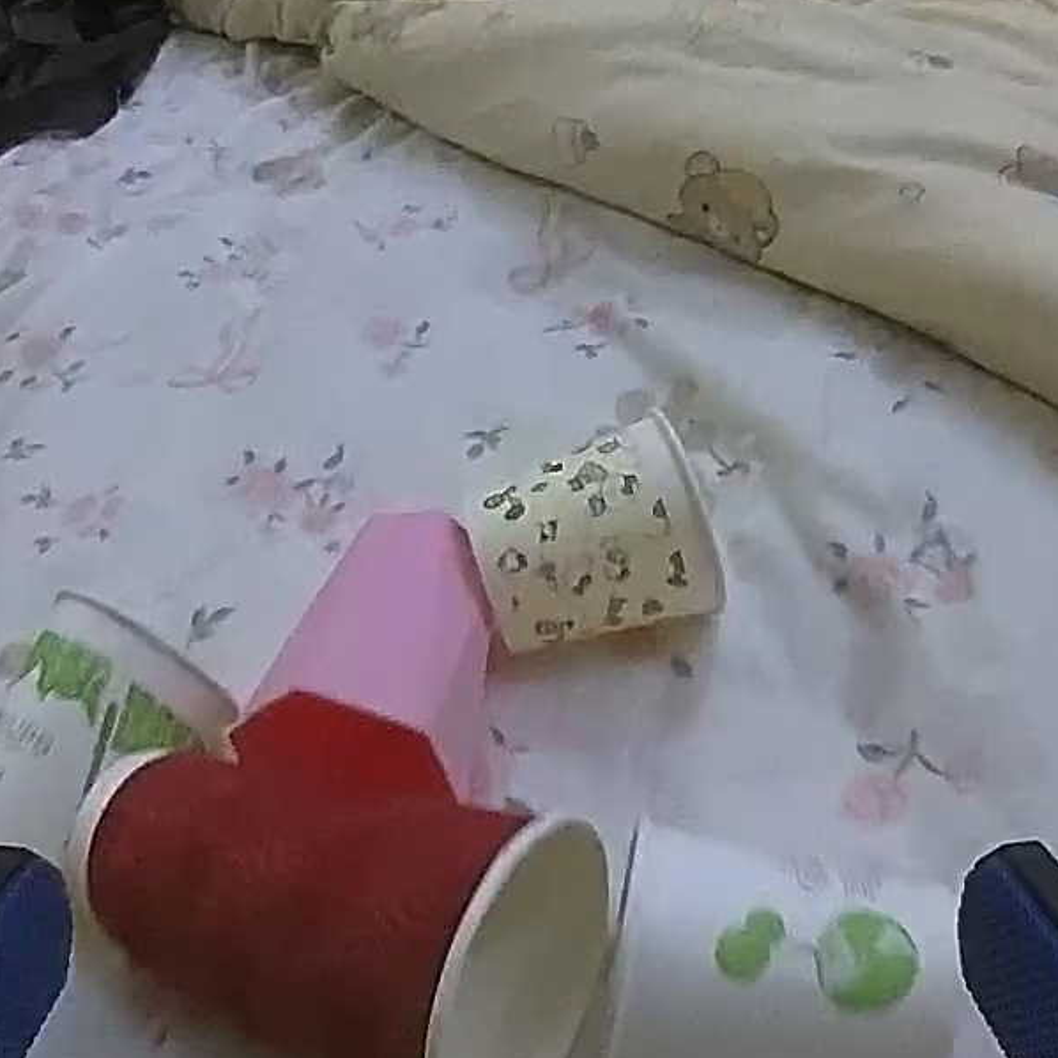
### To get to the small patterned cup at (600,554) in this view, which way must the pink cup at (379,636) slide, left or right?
right

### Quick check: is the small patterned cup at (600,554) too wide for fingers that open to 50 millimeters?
Yes

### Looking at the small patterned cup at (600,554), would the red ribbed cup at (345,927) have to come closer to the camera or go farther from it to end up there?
farther

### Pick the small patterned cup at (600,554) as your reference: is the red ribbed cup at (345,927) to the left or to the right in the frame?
left

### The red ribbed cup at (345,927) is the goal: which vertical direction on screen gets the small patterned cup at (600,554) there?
down

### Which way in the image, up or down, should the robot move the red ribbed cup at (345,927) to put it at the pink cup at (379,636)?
up

